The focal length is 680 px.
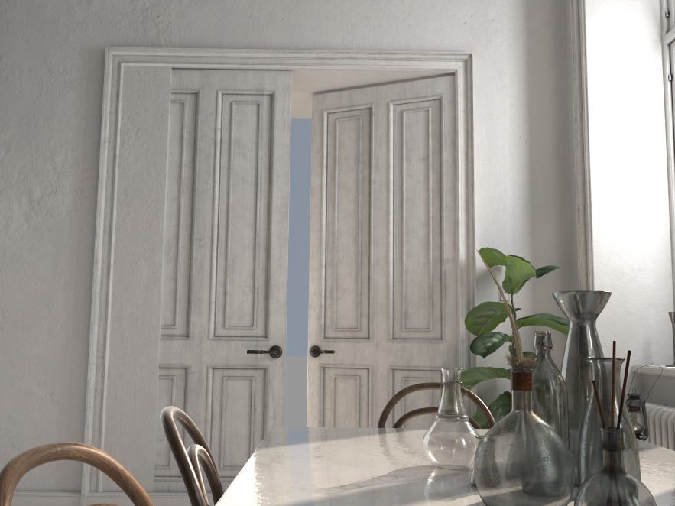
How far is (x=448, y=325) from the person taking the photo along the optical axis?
4.26 metres

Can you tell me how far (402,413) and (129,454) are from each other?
1.70 m

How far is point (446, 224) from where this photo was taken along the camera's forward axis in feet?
14.3

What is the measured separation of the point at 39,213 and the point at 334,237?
1904mm

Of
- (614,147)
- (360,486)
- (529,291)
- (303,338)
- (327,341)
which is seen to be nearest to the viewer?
(360,486)

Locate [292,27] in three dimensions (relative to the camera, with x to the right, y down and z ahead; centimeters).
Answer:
(-30, -149, 448)

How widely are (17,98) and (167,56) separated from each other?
3.29 ft

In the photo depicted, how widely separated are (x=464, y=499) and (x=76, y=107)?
3.98 metres

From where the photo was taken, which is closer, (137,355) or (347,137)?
(137,355)

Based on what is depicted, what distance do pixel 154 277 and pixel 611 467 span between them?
12.1 feet

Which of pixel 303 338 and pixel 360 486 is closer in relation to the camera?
pixel 360 486

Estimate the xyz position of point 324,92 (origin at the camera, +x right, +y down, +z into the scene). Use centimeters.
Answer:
(-9, -115, 486)

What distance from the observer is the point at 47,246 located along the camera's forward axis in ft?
14.1

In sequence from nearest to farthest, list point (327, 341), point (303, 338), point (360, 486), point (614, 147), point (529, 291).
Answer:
point (360, 486) < point (614, 147) < point (529, 291) < point (327, 341) < point (303, 338)

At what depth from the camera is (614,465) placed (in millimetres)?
908

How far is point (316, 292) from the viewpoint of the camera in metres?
4.65

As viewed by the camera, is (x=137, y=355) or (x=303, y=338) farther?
(x=303, y=338)

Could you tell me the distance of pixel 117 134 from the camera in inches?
172

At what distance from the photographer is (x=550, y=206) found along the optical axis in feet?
14.2

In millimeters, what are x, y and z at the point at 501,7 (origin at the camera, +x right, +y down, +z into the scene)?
(1089, -1627, 4498)

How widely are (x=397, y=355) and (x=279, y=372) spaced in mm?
772

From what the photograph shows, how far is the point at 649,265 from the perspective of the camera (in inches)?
154

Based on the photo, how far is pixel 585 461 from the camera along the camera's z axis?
112cm
